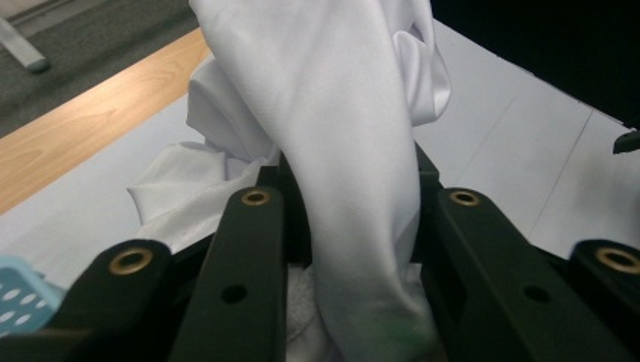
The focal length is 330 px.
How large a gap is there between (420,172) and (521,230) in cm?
32.2

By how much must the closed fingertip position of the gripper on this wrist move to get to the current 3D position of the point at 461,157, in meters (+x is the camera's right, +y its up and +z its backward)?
(0.160, 0.023, -0.273)

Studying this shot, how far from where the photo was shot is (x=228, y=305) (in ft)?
0.170

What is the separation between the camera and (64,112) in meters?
0.364

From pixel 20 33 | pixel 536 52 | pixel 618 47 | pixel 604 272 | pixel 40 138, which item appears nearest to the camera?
pixel 604 272

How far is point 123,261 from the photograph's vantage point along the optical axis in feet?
0.210

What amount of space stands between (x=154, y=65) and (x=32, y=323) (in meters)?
0.314

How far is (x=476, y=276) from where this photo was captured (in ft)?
0.198

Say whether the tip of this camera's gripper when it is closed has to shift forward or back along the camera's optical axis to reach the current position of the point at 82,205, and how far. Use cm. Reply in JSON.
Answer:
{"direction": "forward", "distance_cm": 19.6}

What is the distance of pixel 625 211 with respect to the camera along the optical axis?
1.228 feet

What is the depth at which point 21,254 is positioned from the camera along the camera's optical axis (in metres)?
0.277

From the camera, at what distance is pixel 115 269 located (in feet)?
0.201

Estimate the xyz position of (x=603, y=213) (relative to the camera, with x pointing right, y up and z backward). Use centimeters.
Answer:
(32.2, -3.7, -37.0)

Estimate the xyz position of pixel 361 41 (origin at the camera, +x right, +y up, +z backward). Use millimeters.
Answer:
(11, 37, -86)

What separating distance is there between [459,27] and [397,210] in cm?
54.5

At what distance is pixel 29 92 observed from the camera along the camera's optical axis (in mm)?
1143

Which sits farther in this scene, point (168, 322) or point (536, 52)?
point (536, 52)

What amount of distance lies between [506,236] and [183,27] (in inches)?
64.24

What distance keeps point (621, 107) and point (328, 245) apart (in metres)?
0.574

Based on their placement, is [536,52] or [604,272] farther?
[536,52]

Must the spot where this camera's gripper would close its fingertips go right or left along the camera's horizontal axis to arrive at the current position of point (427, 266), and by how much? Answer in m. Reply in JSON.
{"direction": "right", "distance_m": 0.023}

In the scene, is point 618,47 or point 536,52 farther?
point 536,52

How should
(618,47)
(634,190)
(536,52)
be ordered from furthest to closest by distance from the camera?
(536,52)
(618,47)
(634,190)

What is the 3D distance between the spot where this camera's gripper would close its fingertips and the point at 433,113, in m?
0.041

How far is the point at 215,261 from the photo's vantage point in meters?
0.061

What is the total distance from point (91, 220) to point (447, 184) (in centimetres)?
35.7

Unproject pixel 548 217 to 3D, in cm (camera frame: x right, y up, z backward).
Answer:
(25.2, -4.1, -35.8)
